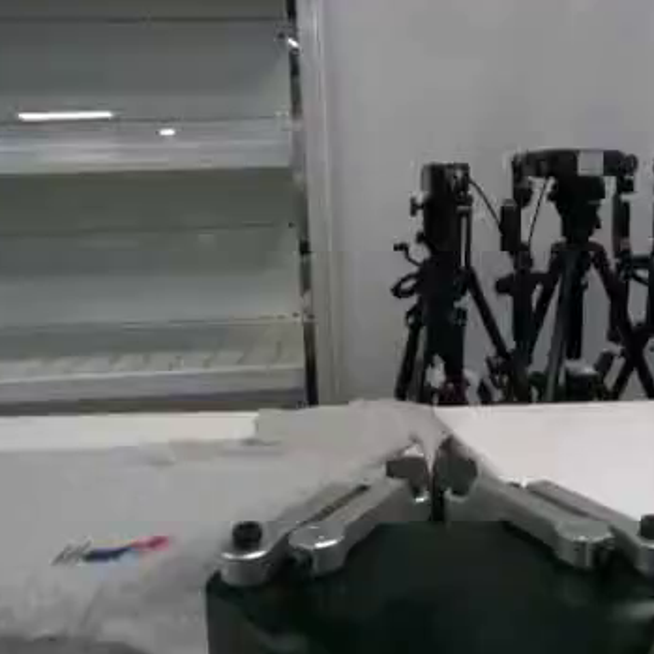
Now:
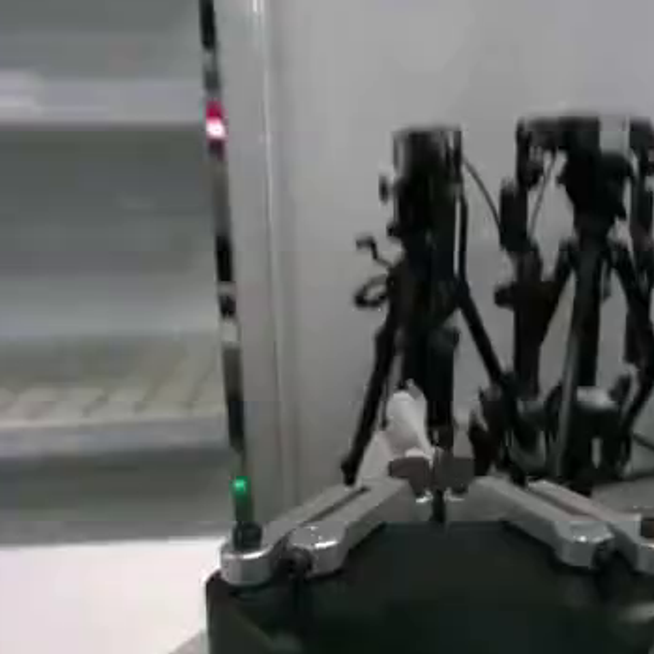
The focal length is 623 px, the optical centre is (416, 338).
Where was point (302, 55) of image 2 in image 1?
[353, 98]
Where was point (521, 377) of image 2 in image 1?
[519, 349]
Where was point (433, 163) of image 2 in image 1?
[447, 189]
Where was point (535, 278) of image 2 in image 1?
[526, 272]
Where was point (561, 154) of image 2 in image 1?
[550, 177]
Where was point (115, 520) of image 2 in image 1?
hidden
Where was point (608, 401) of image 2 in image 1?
[592, 371]
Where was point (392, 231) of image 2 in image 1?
[421, 238]
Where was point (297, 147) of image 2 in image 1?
[348, 170]
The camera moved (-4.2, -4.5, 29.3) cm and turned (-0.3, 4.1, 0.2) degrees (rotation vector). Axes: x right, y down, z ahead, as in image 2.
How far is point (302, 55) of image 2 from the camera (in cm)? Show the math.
Same point in image 1: (353, 98)
Lens distortion: small
Without the rotation = (353, 98) rotated by (0.3, -4.1, -0.2) degrees = (307, 92)
Disparity in y = 92 - 55 = 37 px
Pixels from centre = 92 - 338 = -246 px
Depth = (focal length * move down - pixels from centre * move ahead) / disparity = (623 * (-4.5) - (-246) * 29.3) / 37 = (-2803.5 - (-7207.8)) / 37 = 4404.3 / 37 = 119.0 cm
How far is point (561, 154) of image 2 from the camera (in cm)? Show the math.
Same point in image 1: (550, 177)
Lens distortion: small
Without the rotation = (550, 177) rotated by (0.3, -4.1, -0.2) degrees = (504, 175)
Disparity in x = 504 - 561 = -57 px
Pixels from centre = 504 - 416 = 88 px
Depth = (focal length * move right - pixels from centre * move ahead) / disparity = (623 * (-4.2) - 88 * 29.3) / (-57) = (-2616.6 - 2578.4) / (-57) = -5195 / (-57) = 91.1 cm
